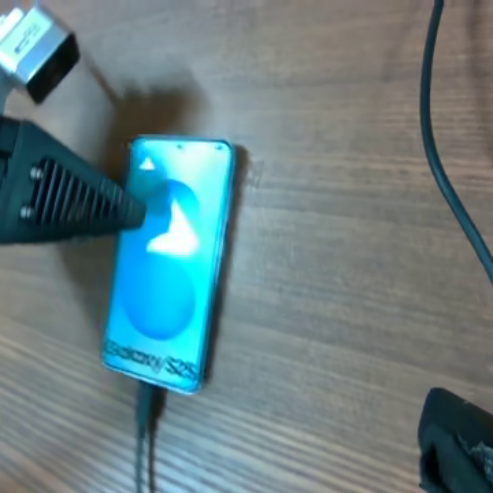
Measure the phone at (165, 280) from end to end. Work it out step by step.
Physical size ≈ 14.4 cm
Opposite edges: (152, 383), (184, 138)
Size in pixels = √((184 - 152)² + (383 - 138)²) = 247 px
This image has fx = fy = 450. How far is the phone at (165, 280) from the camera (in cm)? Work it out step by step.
Depth = focal length · physical size / size in pixels = 450 · 14.4 / 247 = 26.2 cm
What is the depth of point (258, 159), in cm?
25.1
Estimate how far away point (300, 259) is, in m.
0.233
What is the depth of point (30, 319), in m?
0.336
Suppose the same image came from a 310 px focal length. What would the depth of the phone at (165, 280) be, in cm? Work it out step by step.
Depth = focal length · physical size / size in pixels = 310 · 14.4 / 247 = 18.1 cm
